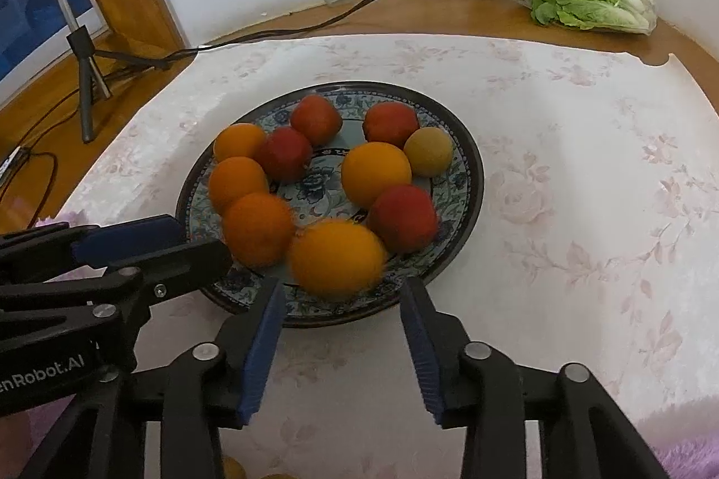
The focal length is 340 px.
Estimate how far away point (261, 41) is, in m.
0.397
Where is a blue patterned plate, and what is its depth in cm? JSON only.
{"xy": [456, 192], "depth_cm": 17.0}
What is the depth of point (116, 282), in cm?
8.9
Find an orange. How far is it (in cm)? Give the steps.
Pixel: (236, 177)
Opposite edges: (208, 194), (261, 167)
Size in pixels = sqrt((261 - 208)^2 + (194 - 167)^2) = 59 px
Real size: about 3.3 cm
Distance from the camera = focal length * real size / size in pixels = 340 * 3.3 / 59 = 19.0 cm
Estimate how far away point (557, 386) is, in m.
0.062
